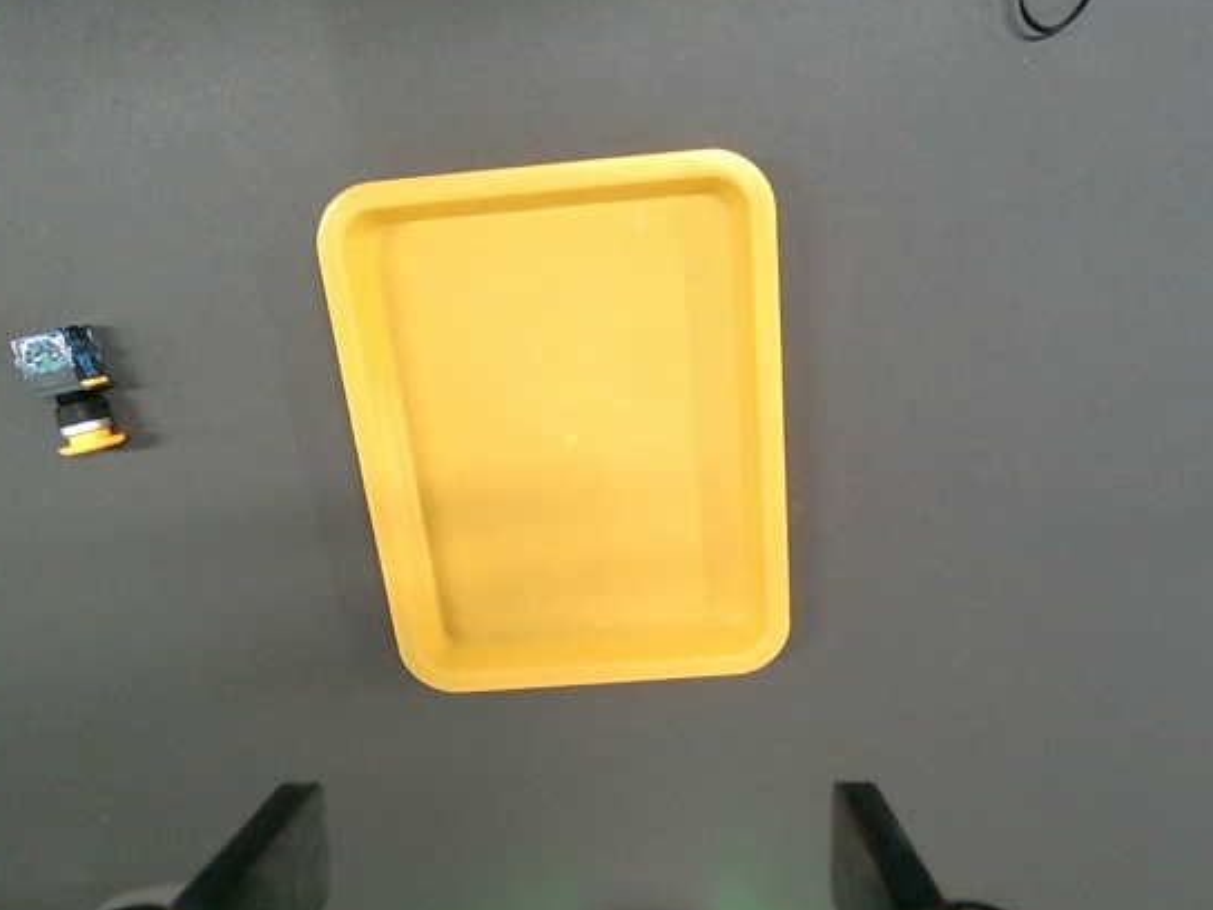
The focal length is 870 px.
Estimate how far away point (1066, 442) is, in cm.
55.4
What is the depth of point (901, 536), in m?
0.579
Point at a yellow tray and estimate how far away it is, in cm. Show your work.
Pixel: (560, 328)
Endpoints: (541, 165), (588, 682)
Size in the image = sqrt((588 - 541)^2 + (682 - 165)^2) = 519 px
True size ≈ 33.4 cm
Depth = focal length * true size / size in the image = 870 * 33.4 / 519 = 56.0 cm
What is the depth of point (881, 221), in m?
0.512
